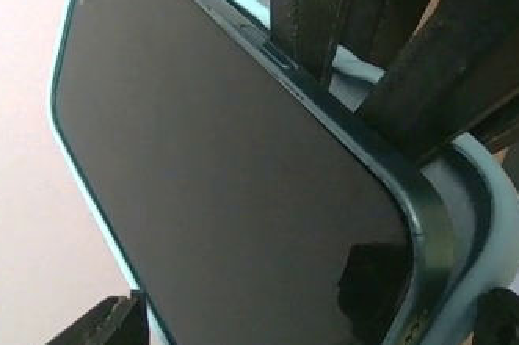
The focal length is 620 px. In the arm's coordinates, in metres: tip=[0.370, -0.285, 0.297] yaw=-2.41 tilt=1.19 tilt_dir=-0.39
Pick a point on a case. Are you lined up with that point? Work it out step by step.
Case: at (497, 239)
Going straight down, the gripper lands at: (326, 336)
Error right in the image: about 0.029 m
Error up in the image: about 0.010 m
Image right, in the arm's axes = (cos(yaw), sin(yaw)) = (cos(-2.41), sin(-2.41)) = (-0.744, -0.668)
Image up, in the arm's axes = (-sin(yaw), cos(yaw)) = (0.668, -0.744)
Move = error right * image right + error up * image up = 0.029 * (-0.744, -0.668) + 0.010 * (0.668, -0.744) = (-0.015, -0.027) m
Goal = tip + move = (0.370, -0.285) + (-0.015, -0.027) = (0.355, -0.312) m
Distance to move = sqrt((-0.015)^2 + (-0.027)^2) = 0.031 m
Lined up (within 0.02 m)? 0.031 >= 0.02, so no
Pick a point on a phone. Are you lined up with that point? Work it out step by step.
Phone: at (225, 200)
Going straight down, the gripper lands at: (326, 336)
Error right in the image: about -0.019 m
Error up in the image: about 0.028 m
Image right, in the arm's axes = (cos(yaw), sin(yaw)) = (cos(-2.41), sin(-2.41)) = (-0.744, -0.668)
Image up, in the arm's axes = (-sin(yaw), cos(yaw)) = (0.668, -0.744)
Move = error right * image right + error up * image up = -0.019 * (-0.744, -0.668) + 0.028 * (0.668, -0.744) = (0.033, -0.008) m
Goal = tip + move = (0.370, -0.285) + (0.033, -0.008) = (0.403, -0.293) m
Distance to move = sqrt(0.033^2 + (-0.008)^2) = 0.034 m
Lined up (within 0.02 m)? 0.034 >= 0.02, so no
